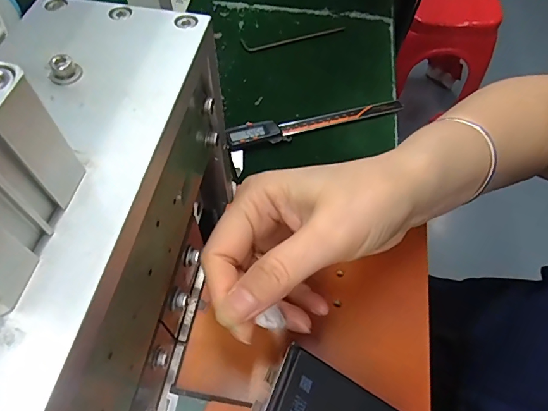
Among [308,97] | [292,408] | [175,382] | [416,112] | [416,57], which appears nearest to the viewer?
[292,408]

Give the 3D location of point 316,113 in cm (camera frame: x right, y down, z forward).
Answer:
(5.2, -11.2, 48.8)

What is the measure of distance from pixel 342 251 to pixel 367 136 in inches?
13.08

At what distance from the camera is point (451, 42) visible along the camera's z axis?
1.131 metres

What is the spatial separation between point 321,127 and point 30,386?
0.407 metres

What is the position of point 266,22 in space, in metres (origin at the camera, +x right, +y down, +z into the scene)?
(-0.011, -0.261, 0.574)

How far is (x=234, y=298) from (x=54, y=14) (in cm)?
14.7

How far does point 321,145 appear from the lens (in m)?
0.458

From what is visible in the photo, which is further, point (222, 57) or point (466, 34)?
point (466, 34)

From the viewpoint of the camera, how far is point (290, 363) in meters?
0.170

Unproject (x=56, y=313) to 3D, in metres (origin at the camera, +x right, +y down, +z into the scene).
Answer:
(-0.060, 0.030, 0.111)

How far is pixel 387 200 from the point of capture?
0.603ft

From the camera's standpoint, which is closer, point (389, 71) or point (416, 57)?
point (389, 71)

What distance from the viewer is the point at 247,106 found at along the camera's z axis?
49.5 centimetres

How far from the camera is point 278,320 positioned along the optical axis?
0.184m

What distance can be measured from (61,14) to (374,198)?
160 mm

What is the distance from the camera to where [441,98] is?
1.675 meters

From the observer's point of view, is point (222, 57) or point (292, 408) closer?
point (292, 408)

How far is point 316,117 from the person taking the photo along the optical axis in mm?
477

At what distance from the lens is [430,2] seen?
4.046 ft

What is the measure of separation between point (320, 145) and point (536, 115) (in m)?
0.209

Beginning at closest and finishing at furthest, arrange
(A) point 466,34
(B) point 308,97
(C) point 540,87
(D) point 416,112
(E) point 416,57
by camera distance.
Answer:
1. (C) point 540,87
2. (B) point 308,97
3. (A) point 466,34
4. (E) point 416,57
5. (D) point 416,112
